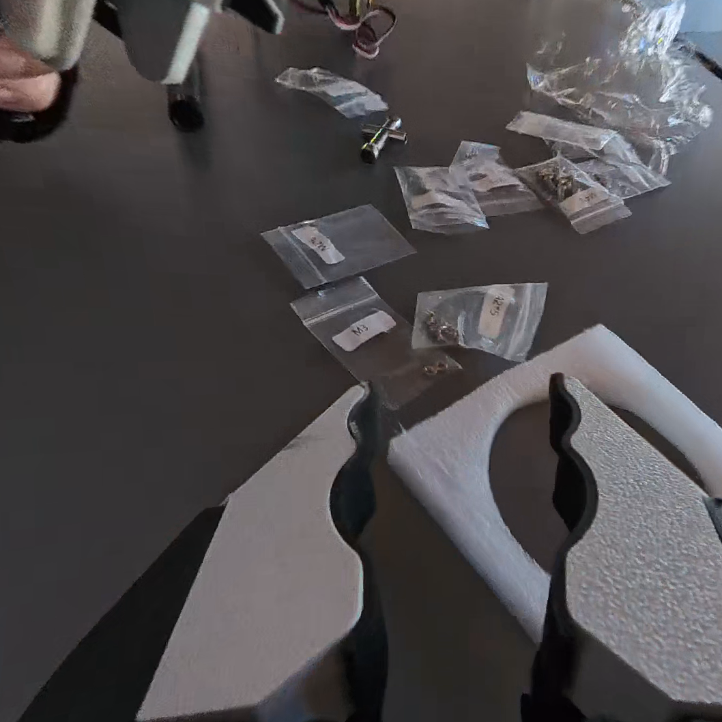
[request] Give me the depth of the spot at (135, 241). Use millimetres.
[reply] 276 mm
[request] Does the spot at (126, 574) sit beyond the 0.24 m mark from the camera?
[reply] no
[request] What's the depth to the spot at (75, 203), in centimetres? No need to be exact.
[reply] 29 cm
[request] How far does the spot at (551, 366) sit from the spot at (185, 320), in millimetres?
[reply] 149 mm
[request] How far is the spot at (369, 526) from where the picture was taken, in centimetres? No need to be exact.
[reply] 18 cm
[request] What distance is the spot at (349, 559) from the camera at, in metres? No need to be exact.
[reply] 0.08 m
